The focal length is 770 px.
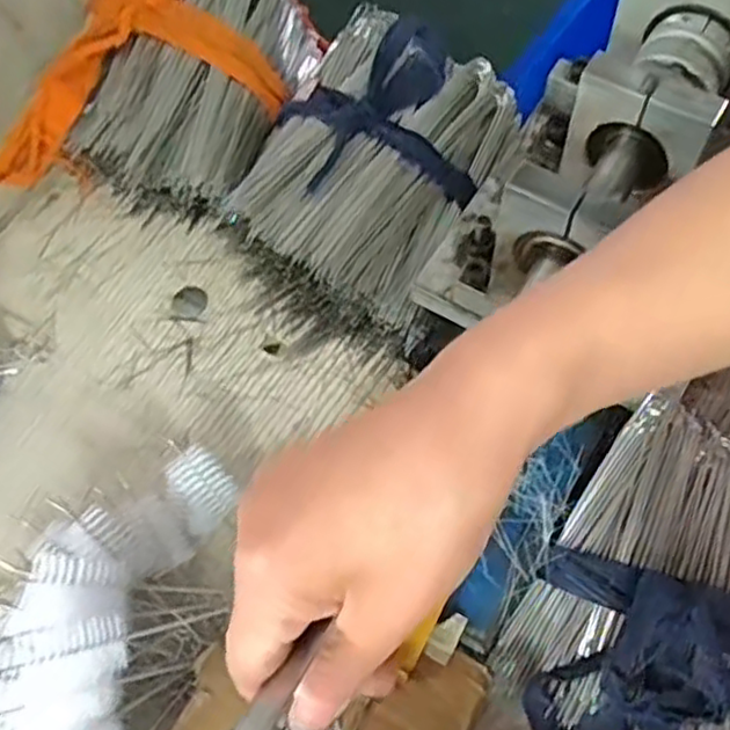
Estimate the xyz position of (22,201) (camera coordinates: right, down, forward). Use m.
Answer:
(-0.235, -0.111, 0.552)

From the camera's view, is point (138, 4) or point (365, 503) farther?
point (138, 4)

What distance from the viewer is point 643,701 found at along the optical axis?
1.045ft

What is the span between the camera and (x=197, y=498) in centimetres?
42.1

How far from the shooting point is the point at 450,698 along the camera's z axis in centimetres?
34.0

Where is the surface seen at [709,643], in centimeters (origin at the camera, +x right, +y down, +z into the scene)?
(14.7, 11.8, 31.3)

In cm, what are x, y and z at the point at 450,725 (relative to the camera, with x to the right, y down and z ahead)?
(3.9, 16.4, 33.6)

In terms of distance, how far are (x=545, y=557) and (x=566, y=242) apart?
0.155 m

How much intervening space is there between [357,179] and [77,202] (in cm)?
22.4

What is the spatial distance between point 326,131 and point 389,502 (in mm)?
300

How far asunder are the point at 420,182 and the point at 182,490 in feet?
0.705

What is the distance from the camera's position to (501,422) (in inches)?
8.52

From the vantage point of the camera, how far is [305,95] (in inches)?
19.19

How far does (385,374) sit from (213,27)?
225 millimetres

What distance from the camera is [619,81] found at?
331 mm

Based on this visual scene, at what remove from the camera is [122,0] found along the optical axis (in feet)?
1.602

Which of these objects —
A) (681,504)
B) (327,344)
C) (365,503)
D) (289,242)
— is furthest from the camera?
(327,344)

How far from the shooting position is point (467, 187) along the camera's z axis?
43.8 centimetres

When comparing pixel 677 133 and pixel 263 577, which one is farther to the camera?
pixel 677 133

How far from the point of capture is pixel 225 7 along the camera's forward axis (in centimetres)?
48.0

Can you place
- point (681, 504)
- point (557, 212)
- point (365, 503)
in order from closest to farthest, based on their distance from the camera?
point (365, 503) → point (557, 212) → point (681, 504)

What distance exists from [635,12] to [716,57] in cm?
4.7

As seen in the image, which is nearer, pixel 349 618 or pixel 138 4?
pixel 349 618
